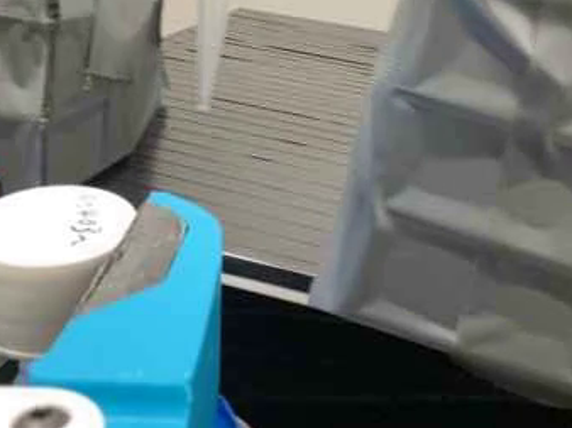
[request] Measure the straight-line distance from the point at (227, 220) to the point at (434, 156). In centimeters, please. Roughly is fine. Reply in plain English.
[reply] The distance of the point at (227, 220) from the point at (434, 156) is about 12 centimeters.
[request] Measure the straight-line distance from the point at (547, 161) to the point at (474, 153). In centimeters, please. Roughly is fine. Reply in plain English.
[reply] The distance of the point at (547, 161) from the point at (474, 153) is about 2 centimeters.
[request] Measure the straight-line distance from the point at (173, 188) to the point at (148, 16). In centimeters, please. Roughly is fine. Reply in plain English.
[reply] The distance of the point at (173, 188) from the point at (148, 16) is about 8 centimeters.
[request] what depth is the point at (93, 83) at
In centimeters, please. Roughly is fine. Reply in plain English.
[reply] Looking through the camera, the point at (93, 83) is about 29 centimeters away.
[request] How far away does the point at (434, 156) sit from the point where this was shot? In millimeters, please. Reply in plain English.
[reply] The point at (434, 156) lies at roughly 207 millimeters from the camera.
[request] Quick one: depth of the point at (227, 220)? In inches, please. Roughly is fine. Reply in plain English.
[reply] Seen from the camera, the point at (227, 220) lies at a depth of 12 inches.
